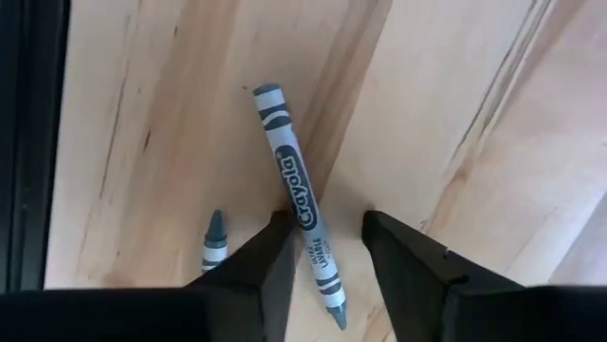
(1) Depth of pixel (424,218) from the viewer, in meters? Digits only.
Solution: 0.095
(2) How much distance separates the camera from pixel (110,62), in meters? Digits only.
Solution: 0.085
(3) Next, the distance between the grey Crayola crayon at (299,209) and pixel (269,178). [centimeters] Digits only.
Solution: 1.3
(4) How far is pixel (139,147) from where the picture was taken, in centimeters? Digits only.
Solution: 9.2
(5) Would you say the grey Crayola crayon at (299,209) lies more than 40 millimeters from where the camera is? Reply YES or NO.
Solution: YES
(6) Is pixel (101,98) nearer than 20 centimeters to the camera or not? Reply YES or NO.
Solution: YES
